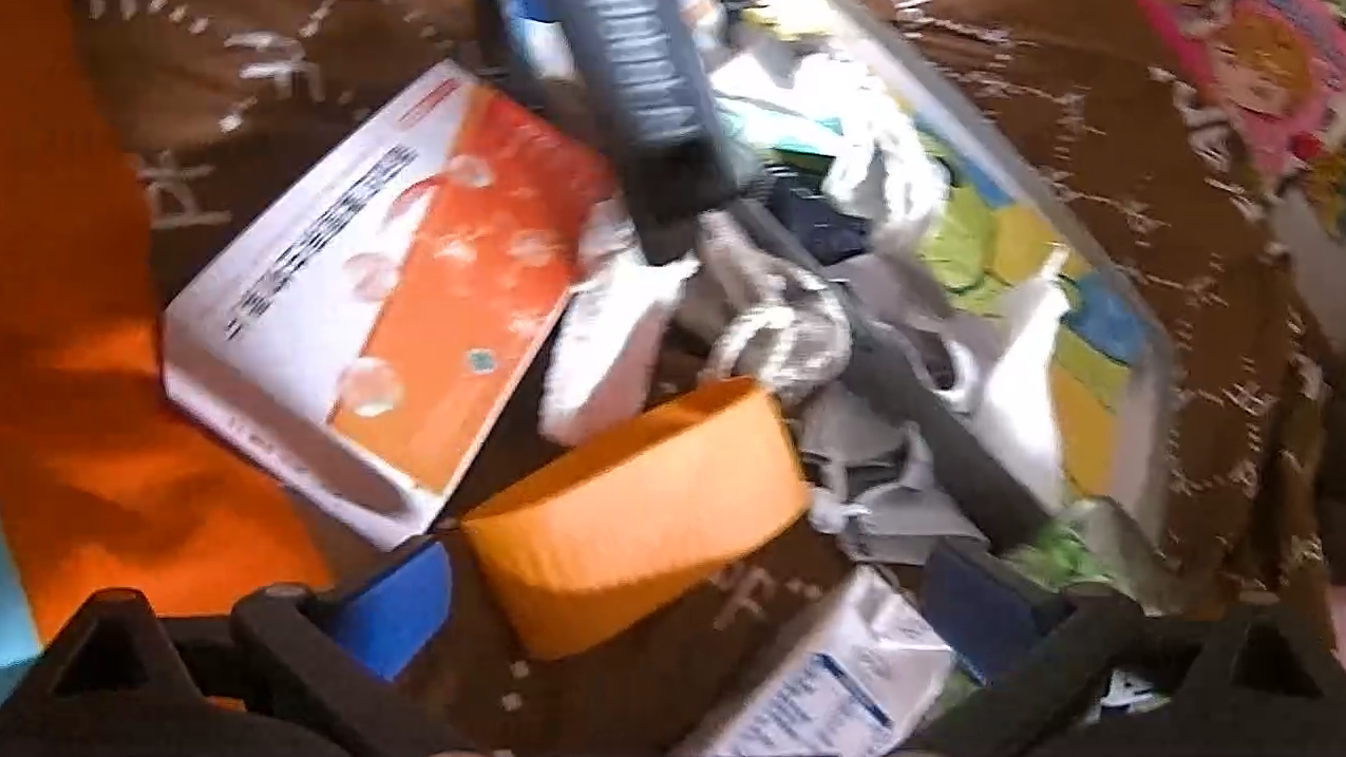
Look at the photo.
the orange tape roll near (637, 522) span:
8.9 centimeters
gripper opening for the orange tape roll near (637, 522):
4.6 centimeters
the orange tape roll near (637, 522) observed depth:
18.6 centimeters
